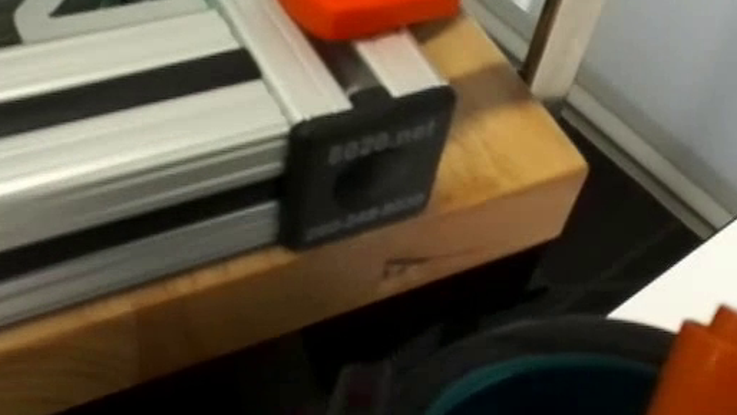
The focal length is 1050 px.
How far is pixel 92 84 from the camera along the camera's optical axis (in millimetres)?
209

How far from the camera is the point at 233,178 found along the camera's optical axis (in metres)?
0.212

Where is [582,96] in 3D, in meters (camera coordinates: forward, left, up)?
(1.516, -0.311, 0.160)

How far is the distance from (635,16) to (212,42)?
124.6 centimetres

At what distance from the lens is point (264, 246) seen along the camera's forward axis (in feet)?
0.775

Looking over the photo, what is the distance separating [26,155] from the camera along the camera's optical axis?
19.5 cm

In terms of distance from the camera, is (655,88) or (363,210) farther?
(655,88)

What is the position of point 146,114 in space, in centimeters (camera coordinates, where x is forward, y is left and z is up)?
(20.6, 4.1, 1.7)

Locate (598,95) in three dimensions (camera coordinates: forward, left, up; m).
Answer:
(1.496, -0.330, 0.160)

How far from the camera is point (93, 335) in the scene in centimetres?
22.1

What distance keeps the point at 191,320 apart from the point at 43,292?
0.035 metres

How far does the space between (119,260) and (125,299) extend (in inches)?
0.45

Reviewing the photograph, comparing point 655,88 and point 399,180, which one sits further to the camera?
point 655,88

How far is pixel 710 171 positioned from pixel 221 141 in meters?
1.287

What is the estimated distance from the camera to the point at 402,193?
0.782 feet

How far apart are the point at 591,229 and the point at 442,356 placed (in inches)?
49.76

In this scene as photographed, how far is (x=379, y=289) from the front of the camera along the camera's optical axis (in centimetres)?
26.3

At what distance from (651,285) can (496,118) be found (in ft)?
0.293

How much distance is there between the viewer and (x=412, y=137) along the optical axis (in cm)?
22.4

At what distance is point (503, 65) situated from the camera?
29.1 centimetres
